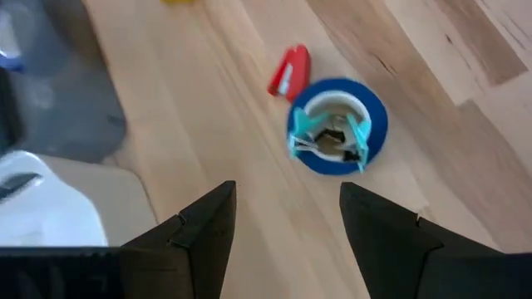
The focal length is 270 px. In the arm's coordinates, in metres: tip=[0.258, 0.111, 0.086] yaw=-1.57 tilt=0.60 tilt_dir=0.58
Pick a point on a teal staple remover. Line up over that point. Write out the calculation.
Teal staple remover: at (328, 141)
Where the gripper would land: (327, 195)
Offset right in the picture ≈ 0.006 m
Offset up in the picture ≈ 0.035 m
Picture right, in the arm's axes = (cos(yaw), sin(yaw)) = (cos(-1.57), sin(-1.57)) = (0.001, -1.000)
Picture up, in the arm's axes = (-sin(yaw), cos(yaw)) = (1.000, 0.001)
Move = offset right * picture right + offset up * picture up = 0.006 * (0.001, -1.000) + 0.035 * (1.000, 0.001) = (0.035, -0.006) m
New position = tip + move = (0.258, 0.111) + (0.035, -0.006) = (0.293, 0.105) m
Distance to move = sqrt(0.035^2 + (-0.006)^2) = 0.036 m
Lined up before the move (within 0.02 m)? 0.036 >= 0.02, so no
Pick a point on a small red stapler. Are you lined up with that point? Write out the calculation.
Small red stapler: at (288, 72)
Where the gripper would land: (327, 195)
Offset right in the picture ≈ -0.022 m
Offset up in the picture ≈ 0.090 m
Picture right, in the arm's axes = (cos(yaw), sin(yaw)) = (cos(-1.57), sin(-1.57)) = (0.001, -1.000)
Picture up, in the arm's axes = (-sin(yaw), cos(yaw)) = (1.000, 0.001)
Move = offset right * picture right + offset up * picture up = -0.022 * (0.001, -1.000) + 0.090 * (1.000, 0.001) = (0.090, 0.022) m
New position = tip + move = (0.258, 0.111) + (0.090, 0.022) = (0.348, 0.133) m
Distance to move = sqrt(0.090^2 + 0.022^2) = 0.093 m
Lined up (within 0.02 m)? 0.093 >= 0.02, so no
